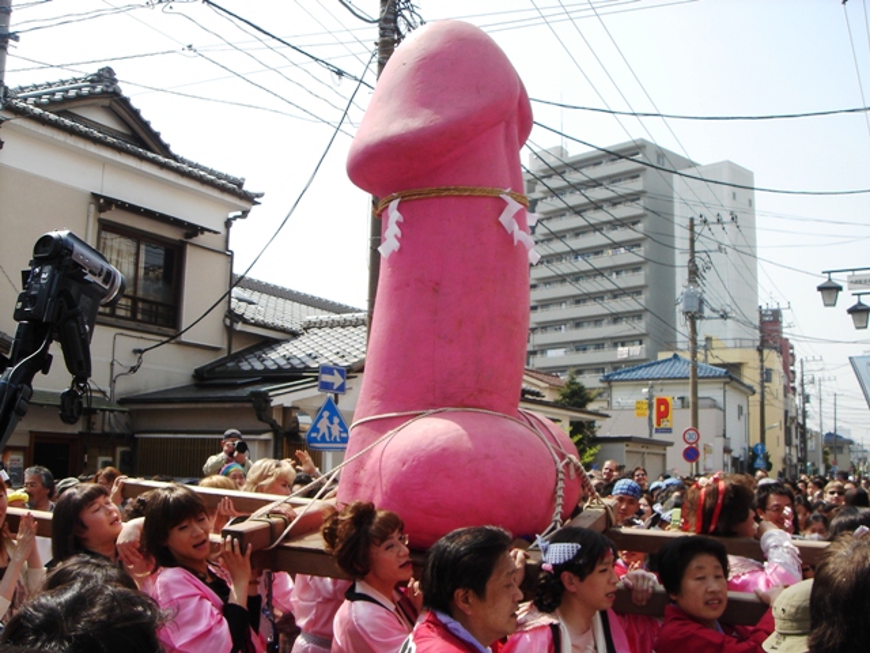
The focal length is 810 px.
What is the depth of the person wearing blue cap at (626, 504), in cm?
657.4
